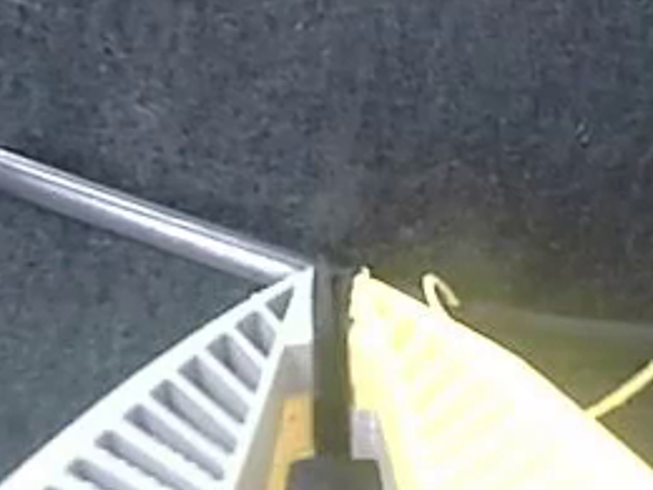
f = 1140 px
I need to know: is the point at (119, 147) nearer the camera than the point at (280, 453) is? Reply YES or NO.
NO
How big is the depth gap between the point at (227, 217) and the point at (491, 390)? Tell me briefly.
Just about 1.0 inches.
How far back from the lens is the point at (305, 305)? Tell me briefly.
4.7 inches, roughly.
